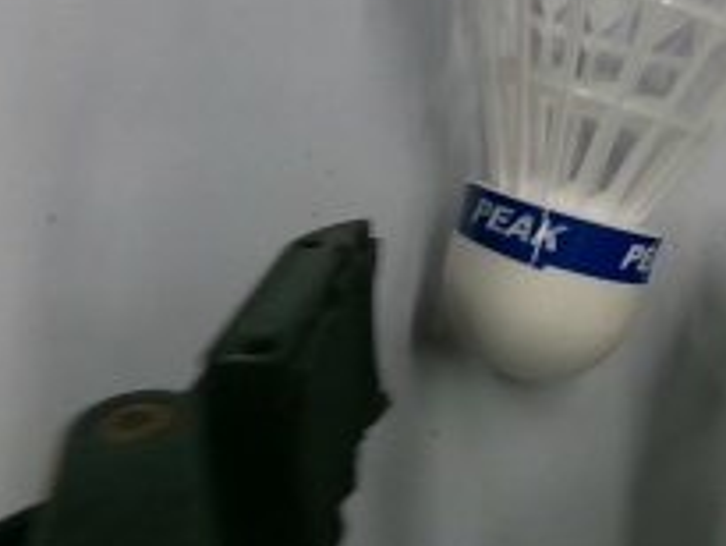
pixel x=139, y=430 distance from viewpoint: 6.6 centimeters.
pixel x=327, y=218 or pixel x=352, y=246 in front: Pixel x=352, y=246.
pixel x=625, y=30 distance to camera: 7.8 centimeters.
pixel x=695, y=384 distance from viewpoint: 10.3 centimeters.
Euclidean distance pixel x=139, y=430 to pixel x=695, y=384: 7.4 centimeters.
